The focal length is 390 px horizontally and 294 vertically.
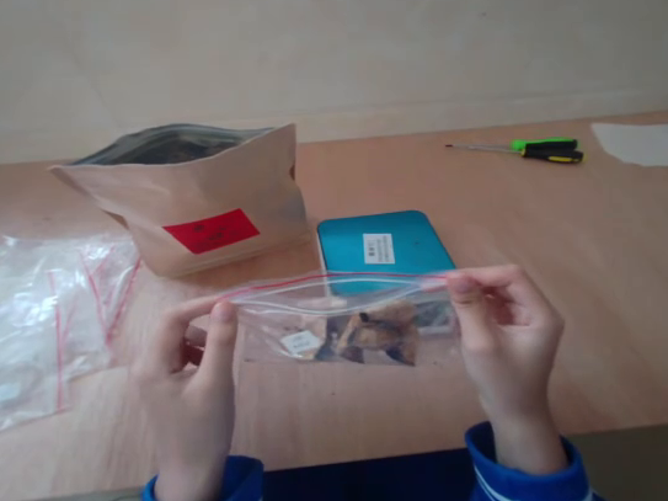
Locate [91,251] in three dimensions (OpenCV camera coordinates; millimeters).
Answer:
(-265, -1, 433)

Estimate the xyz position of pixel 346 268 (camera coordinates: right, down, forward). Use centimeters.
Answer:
(1.3, 2.2, 40.8)

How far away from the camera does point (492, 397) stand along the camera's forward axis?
244 millimetres

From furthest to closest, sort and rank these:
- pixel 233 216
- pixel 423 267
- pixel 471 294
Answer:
pixel 423 267 → pixel 233 216 → pixel 471 294

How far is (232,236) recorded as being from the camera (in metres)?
0.37

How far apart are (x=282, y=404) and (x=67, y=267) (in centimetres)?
27.9

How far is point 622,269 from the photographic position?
17.03 inches

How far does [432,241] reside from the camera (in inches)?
16.78

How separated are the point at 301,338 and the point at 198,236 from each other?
16.3 centimetres

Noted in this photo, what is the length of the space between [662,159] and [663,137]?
0.07 meters

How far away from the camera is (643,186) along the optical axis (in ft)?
1.68

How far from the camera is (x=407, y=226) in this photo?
0.44m

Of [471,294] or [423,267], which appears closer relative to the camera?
[471,294]

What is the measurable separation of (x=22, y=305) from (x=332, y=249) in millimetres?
300

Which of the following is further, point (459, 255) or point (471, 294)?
point (459, 255)

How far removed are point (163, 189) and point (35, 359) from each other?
0.25 metres

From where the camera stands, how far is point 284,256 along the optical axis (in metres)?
0.44

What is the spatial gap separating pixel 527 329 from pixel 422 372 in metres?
0.16

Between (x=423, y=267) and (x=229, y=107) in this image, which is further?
(x=229, y=107)

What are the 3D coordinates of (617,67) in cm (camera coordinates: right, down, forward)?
(41.8, -35.8, 52.9)

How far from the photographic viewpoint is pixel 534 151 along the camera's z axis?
0.55m

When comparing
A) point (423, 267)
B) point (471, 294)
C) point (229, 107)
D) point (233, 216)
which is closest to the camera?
point (471, 294)

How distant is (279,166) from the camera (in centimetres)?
30.9
